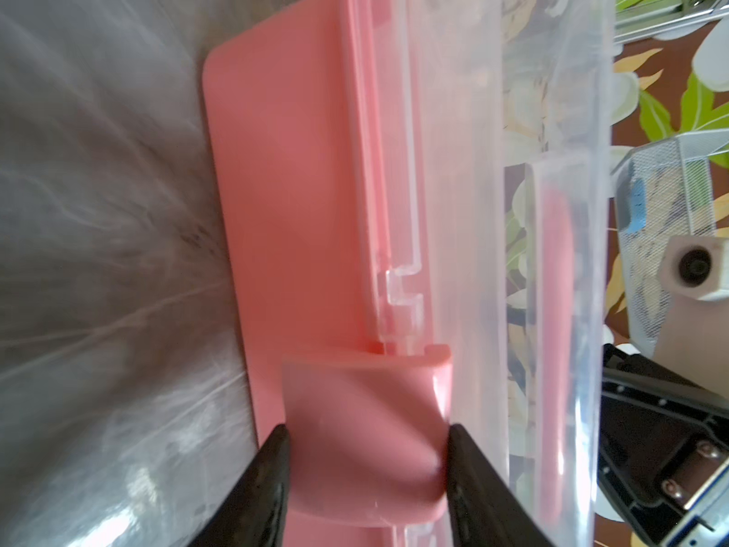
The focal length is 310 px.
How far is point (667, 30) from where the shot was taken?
0.460 metres

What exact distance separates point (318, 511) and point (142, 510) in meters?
0.062

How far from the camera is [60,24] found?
0.263ft

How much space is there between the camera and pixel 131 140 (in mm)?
95

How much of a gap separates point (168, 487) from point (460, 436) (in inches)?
3.95

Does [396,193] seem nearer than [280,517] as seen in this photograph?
No

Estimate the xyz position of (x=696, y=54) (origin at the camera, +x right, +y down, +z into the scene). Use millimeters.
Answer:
(498, -308, 450)

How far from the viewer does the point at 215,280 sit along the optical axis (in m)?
0.122

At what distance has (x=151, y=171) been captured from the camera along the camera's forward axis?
0.100 metres

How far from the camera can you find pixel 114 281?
0.092 m

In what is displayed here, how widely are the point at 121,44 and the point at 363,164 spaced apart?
8.2cm

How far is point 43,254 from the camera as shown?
0.078 meters

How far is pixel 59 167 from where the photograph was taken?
3.17 inches

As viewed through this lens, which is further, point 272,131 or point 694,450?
point 694,450

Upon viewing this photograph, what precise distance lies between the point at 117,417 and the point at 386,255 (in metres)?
0.092

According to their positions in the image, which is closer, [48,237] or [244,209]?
[48,237]

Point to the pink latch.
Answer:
[358, 402]

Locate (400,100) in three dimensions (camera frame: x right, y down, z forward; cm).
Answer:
(1.0, -4.5, 8.4)
